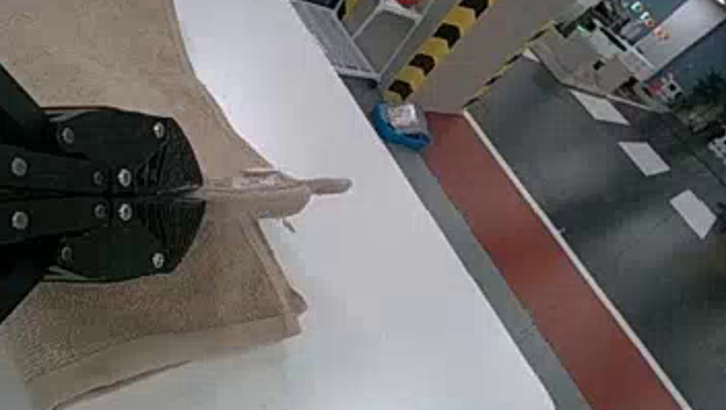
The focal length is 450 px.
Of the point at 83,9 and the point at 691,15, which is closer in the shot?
the point at 83,9

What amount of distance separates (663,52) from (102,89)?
1211.5cm

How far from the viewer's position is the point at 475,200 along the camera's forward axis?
8.158ft

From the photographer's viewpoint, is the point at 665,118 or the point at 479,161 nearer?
the point at 479,161

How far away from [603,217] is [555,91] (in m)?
2.357

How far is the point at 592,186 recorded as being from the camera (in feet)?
13.071

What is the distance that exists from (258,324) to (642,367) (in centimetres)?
283.0

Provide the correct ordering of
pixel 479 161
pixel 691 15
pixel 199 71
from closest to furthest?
1. pixel 199 71
2. pixel 479 161
3. pixel 691 15

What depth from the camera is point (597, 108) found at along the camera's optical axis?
20.731ft

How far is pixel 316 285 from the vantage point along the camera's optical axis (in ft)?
1.160

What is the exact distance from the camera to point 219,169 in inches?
13.55

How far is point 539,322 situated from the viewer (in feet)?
7.009

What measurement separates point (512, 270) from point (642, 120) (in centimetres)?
762.4

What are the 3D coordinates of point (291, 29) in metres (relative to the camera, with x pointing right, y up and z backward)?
(-0.095, 0.232, -0.583)

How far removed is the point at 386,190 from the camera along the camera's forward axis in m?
0.487

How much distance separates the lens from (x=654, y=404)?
7.609 ft

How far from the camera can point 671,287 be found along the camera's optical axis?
11.689ft

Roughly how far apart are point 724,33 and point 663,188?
658.2 cm

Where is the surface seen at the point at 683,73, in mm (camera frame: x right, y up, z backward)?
(7319, 3021, -10216)

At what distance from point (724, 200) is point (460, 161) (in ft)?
26.287

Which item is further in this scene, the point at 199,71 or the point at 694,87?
the point at 694,87

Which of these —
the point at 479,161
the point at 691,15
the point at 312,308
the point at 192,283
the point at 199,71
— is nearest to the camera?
the point at 192,283

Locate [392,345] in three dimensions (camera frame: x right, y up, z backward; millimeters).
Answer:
(24, -112, -363)
